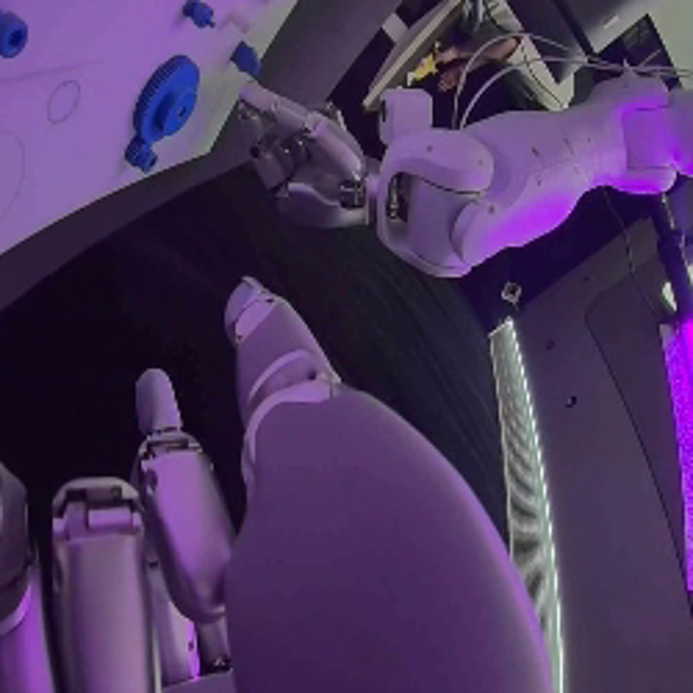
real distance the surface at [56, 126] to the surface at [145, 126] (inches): 3.2
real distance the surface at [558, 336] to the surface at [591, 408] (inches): 24.0
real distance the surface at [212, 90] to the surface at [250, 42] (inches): 2.1
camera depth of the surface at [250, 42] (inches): 12.6
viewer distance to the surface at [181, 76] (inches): 9.5
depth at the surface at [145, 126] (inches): 9.5
